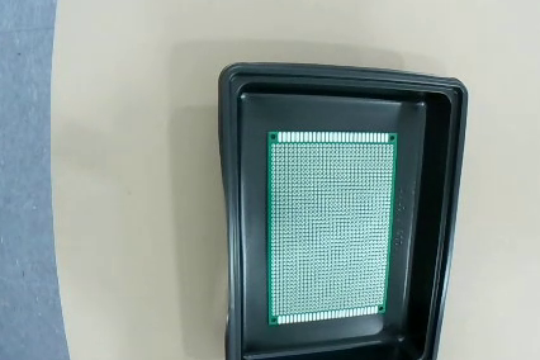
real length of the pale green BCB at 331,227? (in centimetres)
~11.7 centimeters

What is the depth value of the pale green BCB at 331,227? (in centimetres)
~27.2 centimeters

